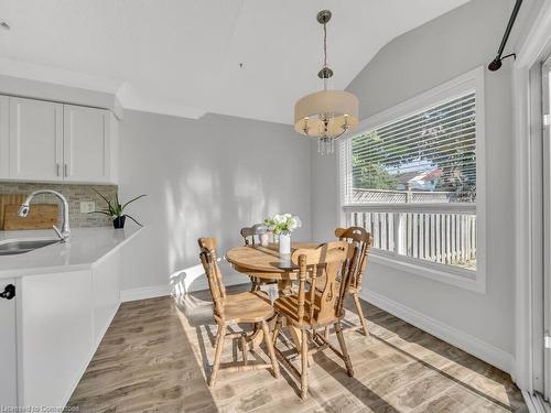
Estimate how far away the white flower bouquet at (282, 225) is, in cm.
218.0
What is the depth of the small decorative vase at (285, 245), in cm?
218.6
